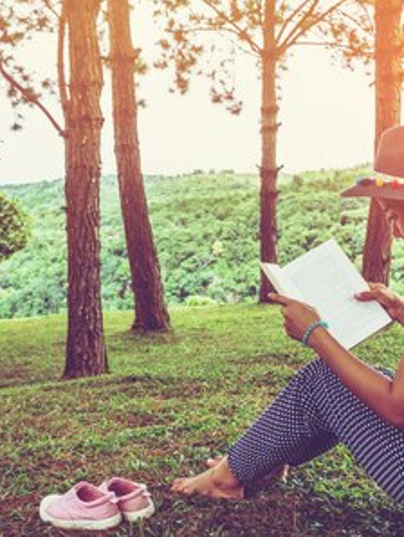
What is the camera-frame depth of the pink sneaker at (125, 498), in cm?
268.2
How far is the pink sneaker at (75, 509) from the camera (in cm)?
264.1
